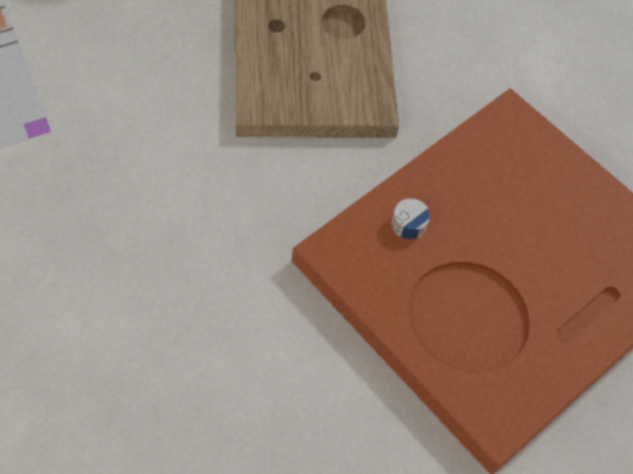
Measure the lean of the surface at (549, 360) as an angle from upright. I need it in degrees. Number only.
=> 90
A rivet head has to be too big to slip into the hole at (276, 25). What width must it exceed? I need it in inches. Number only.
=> 0.4
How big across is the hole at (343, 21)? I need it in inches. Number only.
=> 1.0
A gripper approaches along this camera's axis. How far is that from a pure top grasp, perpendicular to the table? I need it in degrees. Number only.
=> 28
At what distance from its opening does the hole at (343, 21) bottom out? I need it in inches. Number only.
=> 0.3
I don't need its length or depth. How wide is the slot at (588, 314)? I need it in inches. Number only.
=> 0.3
